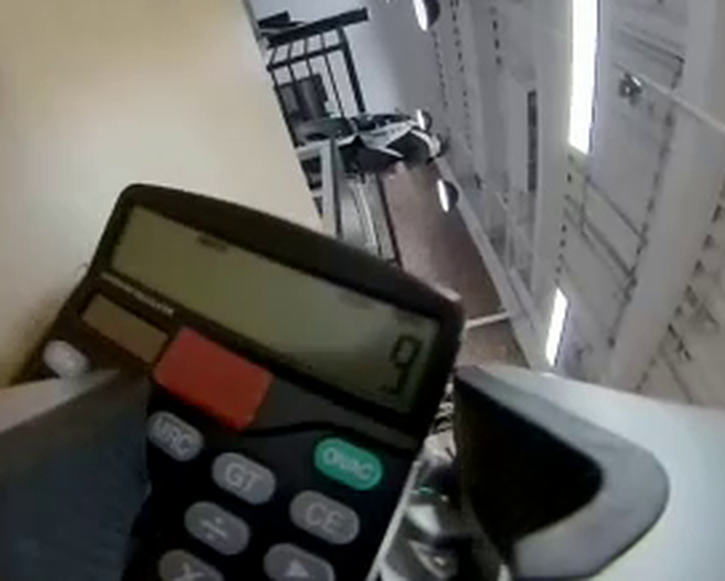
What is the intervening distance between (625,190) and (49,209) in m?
3.96

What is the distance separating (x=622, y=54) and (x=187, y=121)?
3484 millimetres

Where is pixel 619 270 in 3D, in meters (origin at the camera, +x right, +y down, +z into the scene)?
(2.413, -0.084, 3.601)

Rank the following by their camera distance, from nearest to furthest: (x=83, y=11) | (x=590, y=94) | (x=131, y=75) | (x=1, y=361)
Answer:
(x=1, y=361), (x=83, y=11), (x=131, y=75), (x=590, y=94)

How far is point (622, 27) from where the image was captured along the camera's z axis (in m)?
2.39

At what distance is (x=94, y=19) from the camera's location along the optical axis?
21.1 cm

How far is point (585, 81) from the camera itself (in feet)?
7.70

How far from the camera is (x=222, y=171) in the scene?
1.428 feet

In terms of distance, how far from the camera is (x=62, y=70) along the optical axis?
18.3cm

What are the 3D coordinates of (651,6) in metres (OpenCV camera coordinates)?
(2.042, -1.723, 2.005)

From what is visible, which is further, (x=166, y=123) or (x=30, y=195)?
(x=166, y=123)

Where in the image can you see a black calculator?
(265, 467)

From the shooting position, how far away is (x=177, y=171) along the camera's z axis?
0.33m

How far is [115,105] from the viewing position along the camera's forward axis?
0.24 meters

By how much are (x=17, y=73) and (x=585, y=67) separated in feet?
9.88

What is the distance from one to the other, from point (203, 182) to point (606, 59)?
11.956ft

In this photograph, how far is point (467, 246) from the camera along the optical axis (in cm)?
514.0
